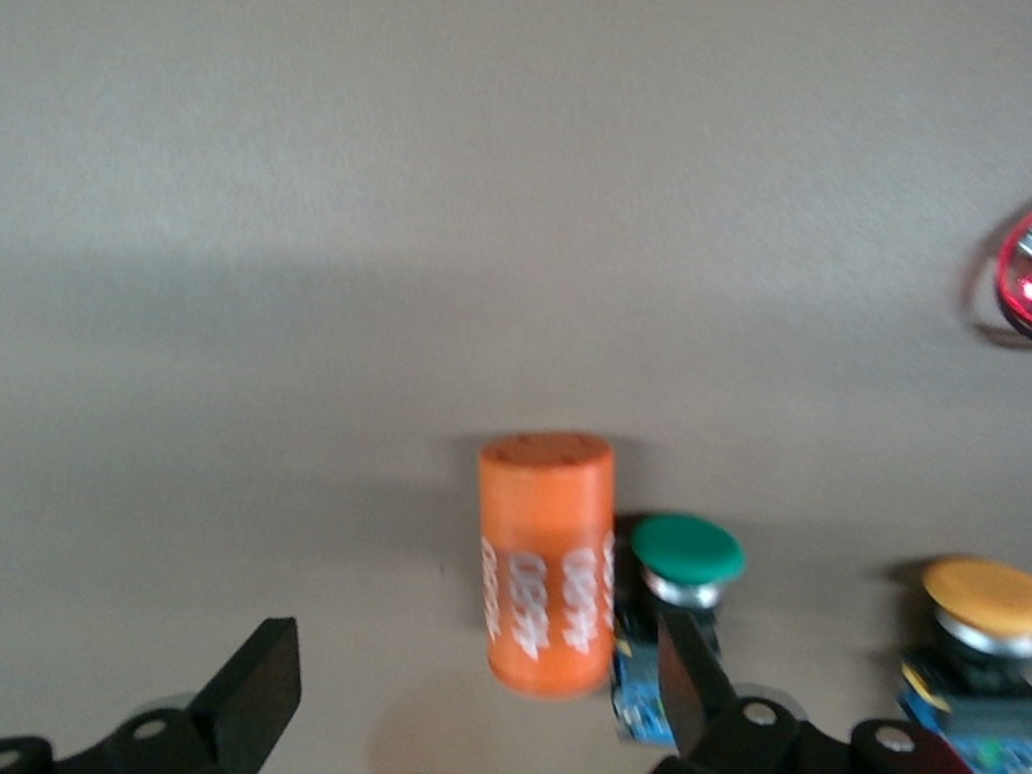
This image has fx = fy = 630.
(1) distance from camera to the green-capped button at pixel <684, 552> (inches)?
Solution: Around 8.4in.
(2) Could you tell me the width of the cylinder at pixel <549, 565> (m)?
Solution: Around 0.043m.
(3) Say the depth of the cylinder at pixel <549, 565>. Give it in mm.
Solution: Around 198mm.
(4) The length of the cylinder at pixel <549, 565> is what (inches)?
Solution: Around 3.5in.
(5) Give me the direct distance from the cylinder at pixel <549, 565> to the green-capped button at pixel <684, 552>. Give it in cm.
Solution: Around 4.9cm.
